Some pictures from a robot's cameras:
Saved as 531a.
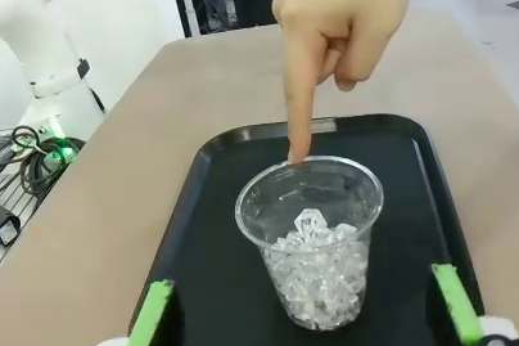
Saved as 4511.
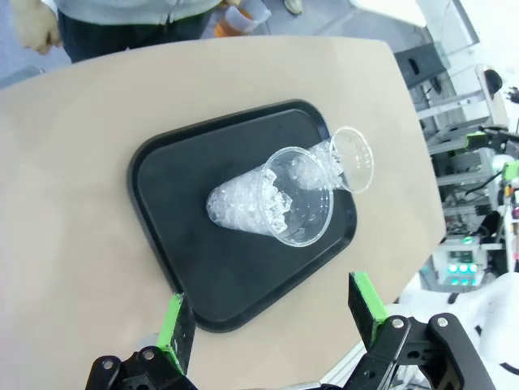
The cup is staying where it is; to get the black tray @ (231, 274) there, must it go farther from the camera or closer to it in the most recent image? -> closer
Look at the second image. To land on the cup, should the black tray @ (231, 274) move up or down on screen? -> up
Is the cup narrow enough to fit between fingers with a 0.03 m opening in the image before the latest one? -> no
